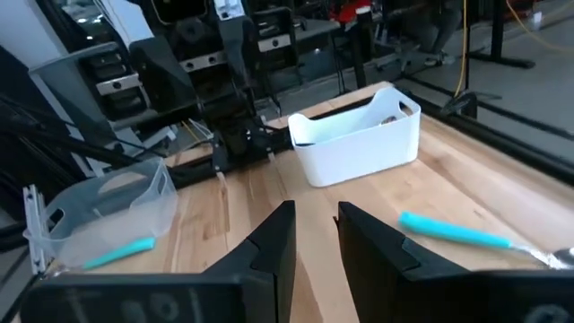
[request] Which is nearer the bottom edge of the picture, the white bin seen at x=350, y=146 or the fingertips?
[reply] the fingertips
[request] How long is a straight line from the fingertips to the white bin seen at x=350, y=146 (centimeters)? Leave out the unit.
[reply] 32.5
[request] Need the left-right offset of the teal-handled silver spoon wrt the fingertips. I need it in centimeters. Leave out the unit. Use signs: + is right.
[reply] +23.6
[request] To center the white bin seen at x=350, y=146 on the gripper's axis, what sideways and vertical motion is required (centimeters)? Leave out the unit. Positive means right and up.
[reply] +7.2, -7.4
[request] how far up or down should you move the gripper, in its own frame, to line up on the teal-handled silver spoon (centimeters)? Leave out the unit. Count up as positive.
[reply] -12.4
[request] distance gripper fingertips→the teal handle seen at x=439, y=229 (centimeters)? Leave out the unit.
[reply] 26.7
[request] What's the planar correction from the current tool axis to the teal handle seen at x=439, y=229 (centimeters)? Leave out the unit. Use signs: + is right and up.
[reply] +15.2, -12.8
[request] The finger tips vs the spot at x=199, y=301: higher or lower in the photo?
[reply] higher
